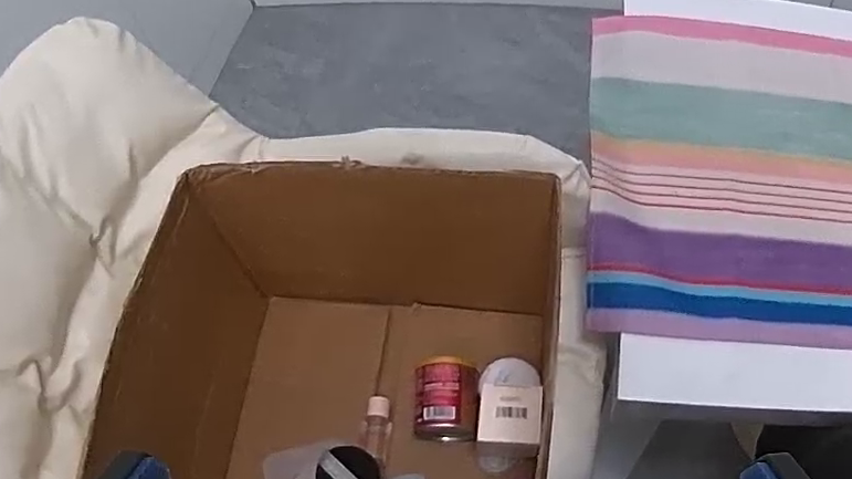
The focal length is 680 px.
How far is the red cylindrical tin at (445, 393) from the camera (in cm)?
56.9
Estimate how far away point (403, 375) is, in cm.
61.8
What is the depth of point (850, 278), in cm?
57.1
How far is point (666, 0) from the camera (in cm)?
77.0
